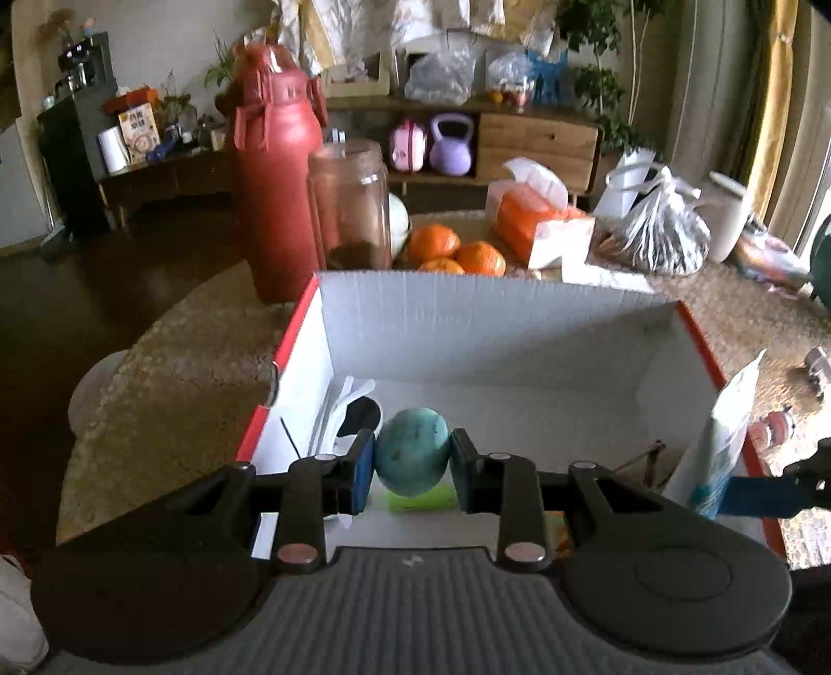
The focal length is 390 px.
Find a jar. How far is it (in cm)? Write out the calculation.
Position in the image: (352, 208)
Endpoints: (310, 208), (389, 204)
Size in pixels = sqrt((389 - 310)**2 + (208 - 204)**2) = 79 px
True size ~ 6.3 cm
Distance = focal length * true size / size in pixels = 390 * 6.3 / 79 = 31.1 cm
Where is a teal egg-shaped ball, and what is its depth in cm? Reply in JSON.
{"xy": [411, 451], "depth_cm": 13.4}
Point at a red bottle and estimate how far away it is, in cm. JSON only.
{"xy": [279, 172], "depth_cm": 29.7}
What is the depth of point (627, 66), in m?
1.148
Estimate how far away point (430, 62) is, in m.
1.200
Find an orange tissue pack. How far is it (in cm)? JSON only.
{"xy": [535, 218], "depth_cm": 41.8}
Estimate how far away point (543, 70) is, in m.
1.337
